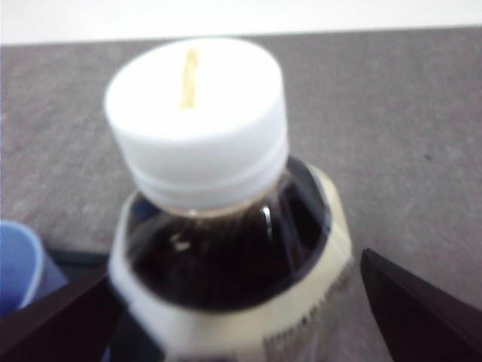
the white cap separation from fingertips = 7.9 centimetres.
